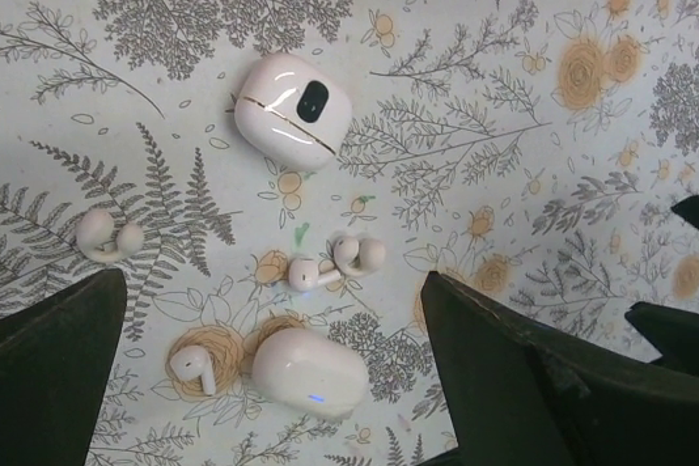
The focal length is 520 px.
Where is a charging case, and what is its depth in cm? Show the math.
Position in the image: (293, 113)
Edge pixels: (245, 81), (340, 144)
Apparent span = √((340 − 245)² + (144 − 81)²) = 114 px
Actual span ≈ 5.2 cm
Distance from the camera = focal length × actual span ÷ apparent span = 520 × 5.2 ÷ 114 = 23.7 cm
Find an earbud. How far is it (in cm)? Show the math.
Position in the image: (96, 229)
Edge pixels: (78, 226), (136, 252)
Apparent span = √((136 − 78)² + (252 − 226)²) = 64 px
Actual span ≈ 2.7 cm
Distance from the camera = focal length × actual span ÷ apparent span = 520 × 2.7 ÷ 64 = 21.9 cm
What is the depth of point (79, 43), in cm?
20.7
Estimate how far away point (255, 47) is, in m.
0.237
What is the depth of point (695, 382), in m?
0.074
